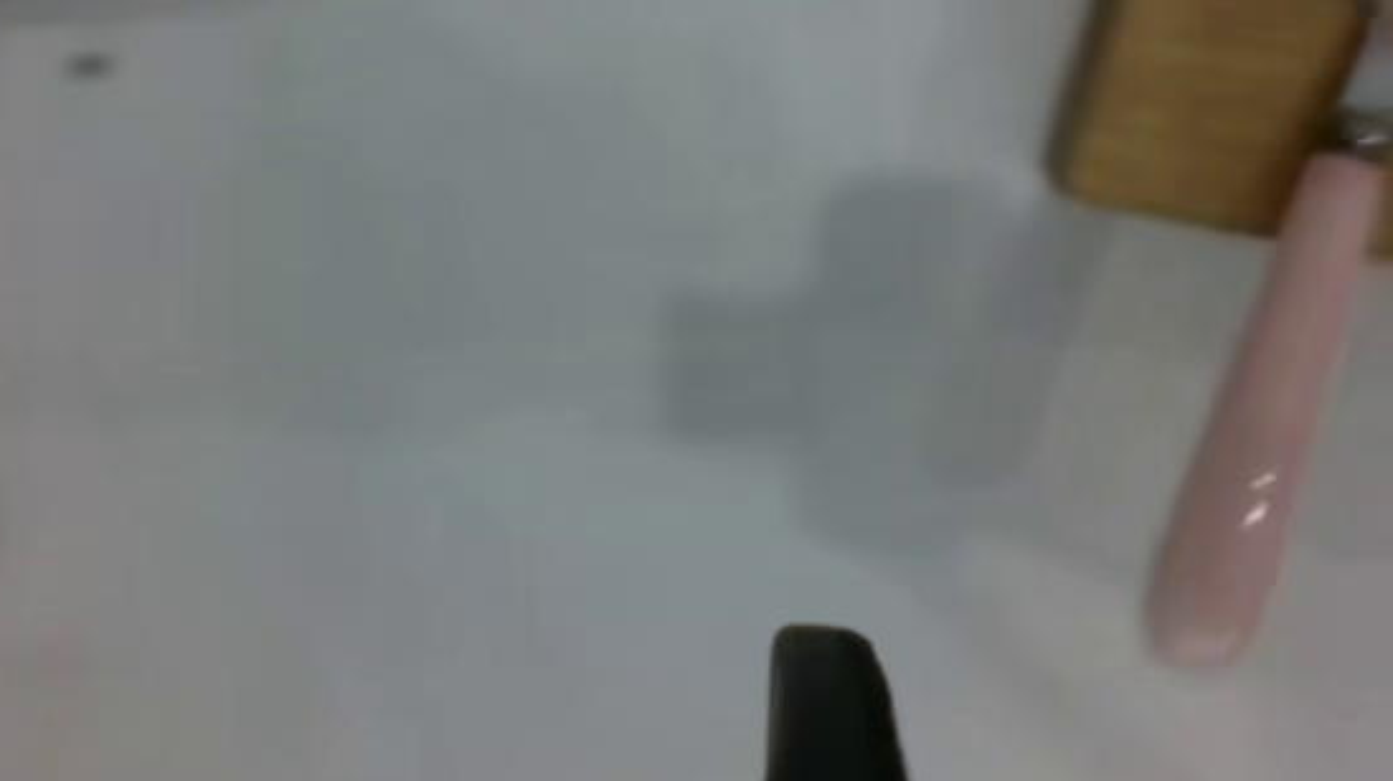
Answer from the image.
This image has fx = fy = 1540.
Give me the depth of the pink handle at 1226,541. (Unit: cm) 19.4 cm
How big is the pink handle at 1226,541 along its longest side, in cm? 6.6 cm
